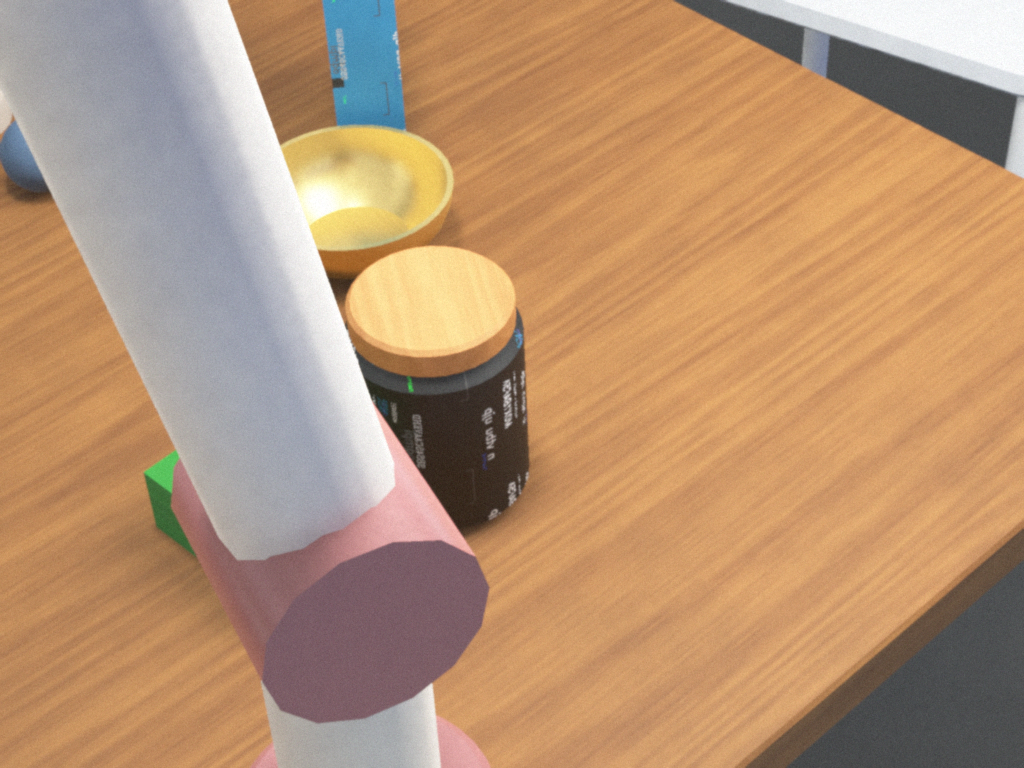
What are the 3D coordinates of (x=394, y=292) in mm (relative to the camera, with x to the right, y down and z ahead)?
(-49, -38, 794)

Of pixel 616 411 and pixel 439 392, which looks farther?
pixel 616 411

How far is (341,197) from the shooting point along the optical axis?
100.9 cm

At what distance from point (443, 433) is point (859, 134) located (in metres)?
0.37

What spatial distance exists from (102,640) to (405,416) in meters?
0.16

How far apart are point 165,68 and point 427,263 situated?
37.7 centimetres

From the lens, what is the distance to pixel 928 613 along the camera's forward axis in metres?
0.80

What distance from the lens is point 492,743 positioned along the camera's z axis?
0.75 metres

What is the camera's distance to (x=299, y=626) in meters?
0.55

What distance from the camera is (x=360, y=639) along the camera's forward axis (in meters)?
0.57

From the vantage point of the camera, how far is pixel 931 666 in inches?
64.76

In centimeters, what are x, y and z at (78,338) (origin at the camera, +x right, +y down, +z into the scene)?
(-21.6, -2.3, 94.4)

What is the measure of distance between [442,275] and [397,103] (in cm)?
23.0

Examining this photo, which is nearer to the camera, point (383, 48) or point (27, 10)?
point (27, 10)

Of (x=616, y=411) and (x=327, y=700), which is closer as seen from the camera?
(x=327, y=700)

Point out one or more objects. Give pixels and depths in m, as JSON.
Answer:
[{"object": "jar", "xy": [447, 372], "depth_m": 0.773}]

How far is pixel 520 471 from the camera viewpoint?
0.84m

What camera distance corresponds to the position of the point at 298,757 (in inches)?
24.99
